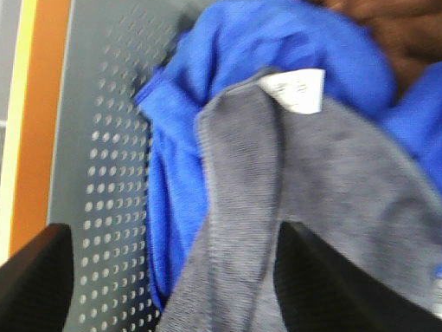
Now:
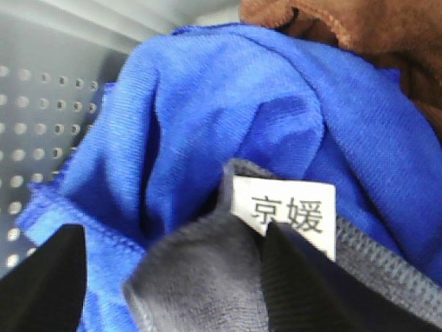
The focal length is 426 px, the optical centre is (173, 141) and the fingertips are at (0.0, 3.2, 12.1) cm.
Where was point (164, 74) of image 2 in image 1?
[226, 21]
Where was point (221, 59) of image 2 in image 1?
[260, 12]
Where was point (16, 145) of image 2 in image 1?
[136, 54]
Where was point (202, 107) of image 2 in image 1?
[248, 39]
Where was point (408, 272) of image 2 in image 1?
[365, 125]
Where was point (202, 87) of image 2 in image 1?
[249, 28]
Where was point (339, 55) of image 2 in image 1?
[332, 14]
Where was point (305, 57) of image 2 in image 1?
[311, 13]
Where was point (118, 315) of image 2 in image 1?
[189, 160]
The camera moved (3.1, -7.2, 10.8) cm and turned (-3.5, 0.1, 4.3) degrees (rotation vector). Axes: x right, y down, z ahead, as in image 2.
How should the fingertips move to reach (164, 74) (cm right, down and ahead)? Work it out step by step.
Match in image 1: (226, 21)
Lens distortion: small
Corrected for the turn = (226, 21) rotated by (3.5, -0.1, -4.3) degrees = (216, -11)
Disparity in y = -11 − 74 = -85 px
Pixels from centre = -11 − 141 = -152 px
Depth = (focal length × move down − pixels from centre × move ahead) ÷ disparity = (426 × (-7.2) − (-152) × 10.8) ÷ (-85) = (-3067.2 − (-1641.6)) ÷ (-85) = -1425.6 ÷ (-85) = 16.8 cm
Right of the camera = (x − centre x) × depth ÷ focal length = (164 − 173) × 16.8 ÷ 426 = -0.4 cm
Down from the camera = (y − centre y) × depth ÷ focal length = (74 − 141) × 16.8 ÷ 426 = -2.6 cm
From the fingertips = (right, down, depth) − fingertips = (-0.4, -2.6, 16.8) − (0.0, 3.2, 12.1) = (-0.4, -5.8, 4.7) cm
Between the fingers? no
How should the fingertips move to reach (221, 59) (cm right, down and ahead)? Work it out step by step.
Match in image 1: (260, 12)
Lens distortion: small
Corrected for the turn = (260, 12) rotated by (3.5, -0.1, -4.3) degrees = (250, -23)
Disparity in y = -23 − 59 = -82 px
Pixels from centre = -23 − 141 = -164 px
Depth = (focal length × move down − pixels from centre × move ahead) ÷ disparity = (426 × (-7.2) − (-164) × 10.8) ÷ (-82) = (-3067.2 − (-1771.2)) ÷ (-82) = -1296 ÷ (-82) = 15.8 cm
Right of the camera = (x − centre x) × depth ÷ focal length = (221 − 173) × 15.8 ÷ 426 = 1.8 cm
Down from the camera = (y − centre y) × depth ÷ focal length = (59 − 141) × 15.8 ÷ 426 = -3.0 cm
From the fingertips = (right, down, depth) − fingertips = (1.8, -3.0, 15.8) − (0.0, 3.2, 12.1) = (1.8, -6.2, 3.7) cm
Between the fingers? no
